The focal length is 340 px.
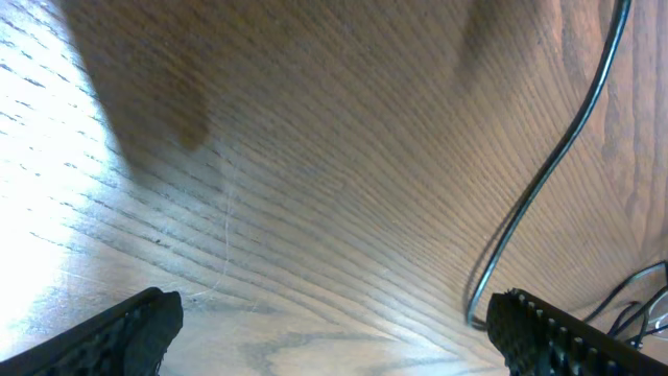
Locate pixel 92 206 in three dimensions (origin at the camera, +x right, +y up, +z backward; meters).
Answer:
(-0.083, -0.006, -0.114)

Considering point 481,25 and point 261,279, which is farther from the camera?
point 261,279

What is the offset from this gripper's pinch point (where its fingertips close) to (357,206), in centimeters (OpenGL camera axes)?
(1.1, 2.6, -6.2)

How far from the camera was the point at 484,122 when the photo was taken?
155mm

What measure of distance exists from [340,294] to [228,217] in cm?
8.5

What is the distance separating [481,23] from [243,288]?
15.2cm

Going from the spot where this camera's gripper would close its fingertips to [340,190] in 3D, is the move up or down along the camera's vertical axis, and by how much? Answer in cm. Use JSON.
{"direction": "up", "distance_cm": 3.3}

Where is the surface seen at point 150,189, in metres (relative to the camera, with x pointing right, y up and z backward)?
(-0.065, 0.000, -0.118)

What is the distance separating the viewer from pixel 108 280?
0.436ft

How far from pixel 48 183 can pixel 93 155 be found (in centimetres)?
1.7

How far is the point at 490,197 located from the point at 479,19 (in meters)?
0.098

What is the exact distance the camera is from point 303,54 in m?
0.111

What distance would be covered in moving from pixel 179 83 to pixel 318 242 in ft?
0.300

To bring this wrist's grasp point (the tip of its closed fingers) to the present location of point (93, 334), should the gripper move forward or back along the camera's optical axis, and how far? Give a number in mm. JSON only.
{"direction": "back", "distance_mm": 29}

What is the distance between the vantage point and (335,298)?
0.626ft

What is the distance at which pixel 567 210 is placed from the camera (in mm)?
226

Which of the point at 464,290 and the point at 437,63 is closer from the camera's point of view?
the point at 437,63

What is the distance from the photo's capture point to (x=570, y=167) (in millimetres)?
200

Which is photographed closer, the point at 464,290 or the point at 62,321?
the point at 62,321

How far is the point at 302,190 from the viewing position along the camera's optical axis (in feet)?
0.462

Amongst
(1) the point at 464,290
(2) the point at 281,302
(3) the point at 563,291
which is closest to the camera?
(2) the point at 281,302

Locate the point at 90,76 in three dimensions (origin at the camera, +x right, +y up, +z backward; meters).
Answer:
(-0.069, 0.031, -0.094)

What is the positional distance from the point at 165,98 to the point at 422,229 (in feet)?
0.446

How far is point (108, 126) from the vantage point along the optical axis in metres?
0.102

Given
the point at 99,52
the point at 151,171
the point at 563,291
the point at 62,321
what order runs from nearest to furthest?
the point at 99,52 → the point at 151,171 → the point at 62,321 → the point at 563,291

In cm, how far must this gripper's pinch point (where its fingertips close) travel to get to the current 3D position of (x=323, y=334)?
12.5

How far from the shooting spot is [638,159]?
221 mm
